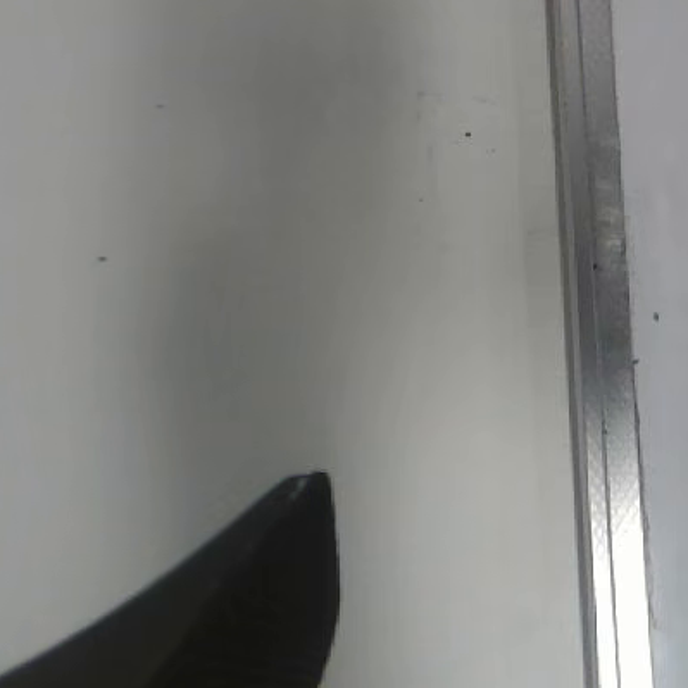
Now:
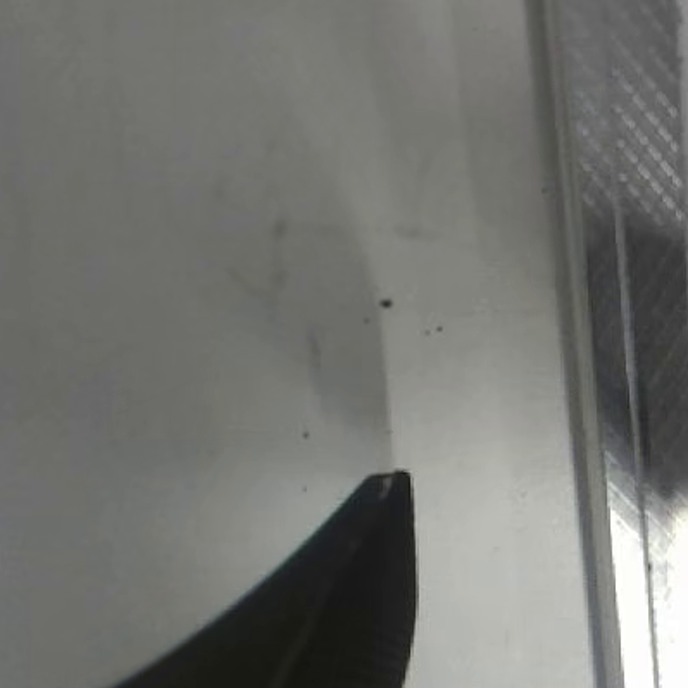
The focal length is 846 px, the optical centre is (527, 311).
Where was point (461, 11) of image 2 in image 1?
[505, 4]
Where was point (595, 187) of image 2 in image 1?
[565, 86]
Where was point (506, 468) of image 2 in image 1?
[514, 233]
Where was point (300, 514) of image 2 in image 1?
[405, 247]
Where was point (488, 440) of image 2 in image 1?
[506, 216]
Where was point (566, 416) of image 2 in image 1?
[547, 207]
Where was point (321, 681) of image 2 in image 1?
on the gripper
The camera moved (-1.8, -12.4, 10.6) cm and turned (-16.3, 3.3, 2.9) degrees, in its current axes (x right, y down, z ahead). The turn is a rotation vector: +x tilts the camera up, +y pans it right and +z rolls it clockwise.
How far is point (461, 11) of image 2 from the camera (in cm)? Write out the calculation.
Match in image 1: (505, 4)
Lens distortion: small
With the camera's turn undone = (505, 4) rotated by (16.3, -3.3, -2.9) degrees = (423, -308)
Shift in y = -308 - 11 = -319 px
Pixels from centre = -308 - 311 = -619 px
Depth = (focal length × move down - pixels from centre × move ahead) / shift = (846 × (-12.4) - (-619) × 10.6) / (-319) = (-10490.4 - (-6561.4)) / (-319) = -3929 / (-319) = 12.3 cm
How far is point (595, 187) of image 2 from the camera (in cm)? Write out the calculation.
Match in image 1: (565, 86)
Lens distortion: small
With the camera's turn undone = (565, 86) rotated by (16.3, -3.3, -2.9) degrees = (498, -202)
Shift in y = -202 - 187 = -389 px
Pixels from centre = -202 - 311 = -513 px
Depth = (focal length × move down - pixels from centre × move ahead) / shift = (846 × (-12.4) - (-513) × 10.6) / (-389) = (-10490.4 - (-5437.8)) / (-389) = -5052.6 / (-389) = 13.0 cm
